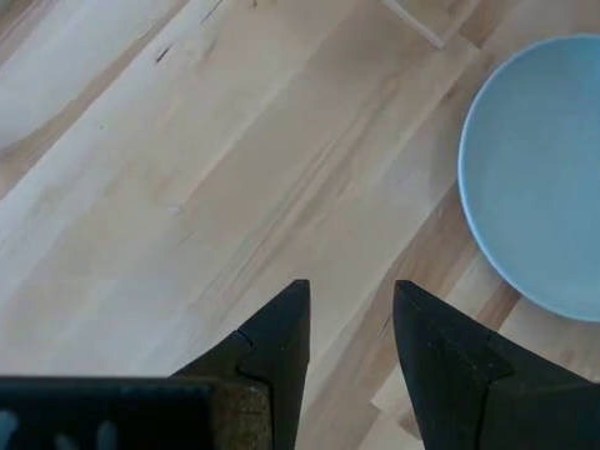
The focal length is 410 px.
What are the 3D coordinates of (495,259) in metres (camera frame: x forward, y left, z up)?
(0.256, -0.127, -0.022)

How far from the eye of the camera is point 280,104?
0.923 ft

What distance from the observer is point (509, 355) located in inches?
2.52

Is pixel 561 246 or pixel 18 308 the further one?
pixel 561 246

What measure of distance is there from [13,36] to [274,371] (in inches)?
12.47

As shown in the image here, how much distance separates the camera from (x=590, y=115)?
11.48 inches

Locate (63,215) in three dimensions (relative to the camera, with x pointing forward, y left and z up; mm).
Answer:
(265, 151, 6)

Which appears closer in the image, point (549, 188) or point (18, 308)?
point (18, 308)

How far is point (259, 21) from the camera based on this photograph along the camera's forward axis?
286 mm

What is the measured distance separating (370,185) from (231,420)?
0.252 meters

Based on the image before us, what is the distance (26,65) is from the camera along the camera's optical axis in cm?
27.2

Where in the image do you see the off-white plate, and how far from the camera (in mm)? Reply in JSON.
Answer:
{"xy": [594, 175], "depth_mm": 288}

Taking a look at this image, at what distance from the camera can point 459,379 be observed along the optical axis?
0.219ft

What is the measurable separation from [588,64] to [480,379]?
12.57 inches

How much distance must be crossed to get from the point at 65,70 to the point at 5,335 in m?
0.173

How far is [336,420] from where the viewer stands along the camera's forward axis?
0.867 ft

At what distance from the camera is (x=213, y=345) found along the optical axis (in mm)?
264
